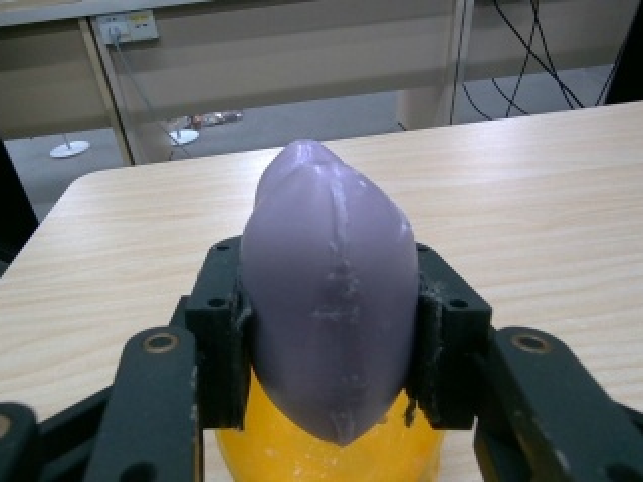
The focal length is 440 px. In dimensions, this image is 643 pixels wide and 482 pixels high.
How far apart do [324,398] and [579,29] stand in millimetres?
1928

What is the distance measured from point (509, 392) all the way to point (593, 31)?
1.954 metres

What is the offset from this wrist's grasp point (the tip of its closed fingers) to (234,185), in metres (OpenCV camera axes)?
(-0.075, -0.055, 0.254)

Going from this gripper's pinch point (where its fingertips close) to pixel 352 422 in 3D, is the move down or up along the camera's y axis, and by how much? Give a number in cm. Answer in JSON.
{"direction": "down", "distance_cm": 2.5}

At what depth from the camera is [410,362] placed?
87 millimetres

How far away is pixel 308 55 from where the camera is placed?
157.3 cm

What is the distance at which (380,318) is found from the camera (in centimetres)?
7.7

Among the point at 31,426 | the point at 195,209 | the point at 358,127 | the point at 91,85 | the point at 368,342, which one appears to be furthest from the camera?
the point at 358,127

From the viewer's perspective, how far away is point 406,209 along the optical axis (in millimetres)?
325

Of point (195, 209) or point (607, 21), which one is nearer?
point (195, 209)

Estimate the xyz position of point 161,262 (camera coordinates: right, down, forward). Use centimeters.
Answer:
(-10.5, 1.4, 27.8)

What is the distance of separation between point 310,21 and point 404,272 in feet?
5.303

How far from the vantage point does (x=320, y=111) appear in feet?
8.687

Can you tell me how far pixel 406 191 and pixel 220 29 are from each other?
136.7cm

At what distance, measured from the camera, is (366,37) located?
5.160 ft

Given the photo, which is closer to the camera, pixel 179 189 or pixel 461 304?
pixel 461 304

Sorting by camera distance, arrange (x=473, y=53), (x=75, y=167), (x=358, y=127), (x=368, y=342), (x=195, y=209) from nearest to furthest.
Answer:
(x=368, y=342) < (x=195, y=209) < (x=473, y=53) < (x=75, y=167) < (x=358, y=127)

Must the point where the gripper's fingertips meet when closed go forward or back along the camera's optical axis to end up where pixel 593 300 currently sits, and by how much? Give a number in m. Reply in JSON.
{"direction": "forward", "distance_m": 0.127}

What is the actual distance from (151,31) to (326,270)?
158.8 cm

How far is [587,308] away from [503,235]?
2.82 inches

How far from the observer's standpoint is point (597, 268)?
0.866 ft

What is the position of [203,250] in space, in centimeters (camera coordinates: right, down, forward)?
(-8.0, 0.6, 28.9)

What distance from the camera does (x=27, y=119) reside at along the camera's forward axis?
1.462 meters

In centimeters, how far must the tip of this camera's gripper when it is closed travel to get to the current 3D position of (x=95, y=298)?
19.2

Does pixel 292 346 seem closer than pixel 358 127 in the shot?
Yes

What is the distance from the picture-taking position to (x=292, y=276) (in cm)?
7.5

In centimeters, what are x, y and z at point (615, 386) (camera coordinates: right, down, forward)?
(12.5, 6.2, 19.6)
